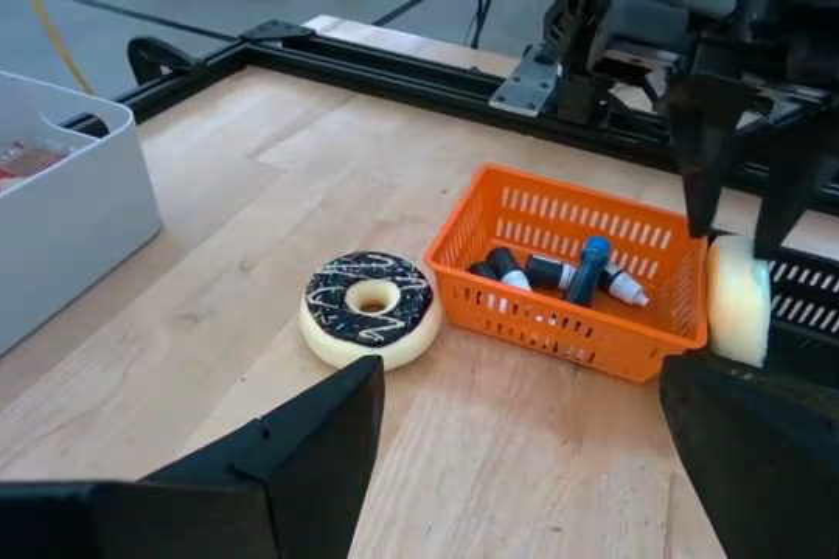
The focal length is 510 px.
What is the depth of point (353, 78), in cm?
52.3
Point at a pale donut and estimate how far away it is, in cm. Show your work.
Location: (738, 300)
Endpoints: (740, 236), (740, 361)
Apparent size = 361 − 236 = 125 px
Real size ≈ 6.7 cm
Depth = focal length × real size ÷ apparent size = 510 × 6.7 ÷ 125 = 27.3 cm
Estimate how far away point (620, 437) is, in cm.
27.4
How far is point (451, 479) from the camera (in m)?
0.249
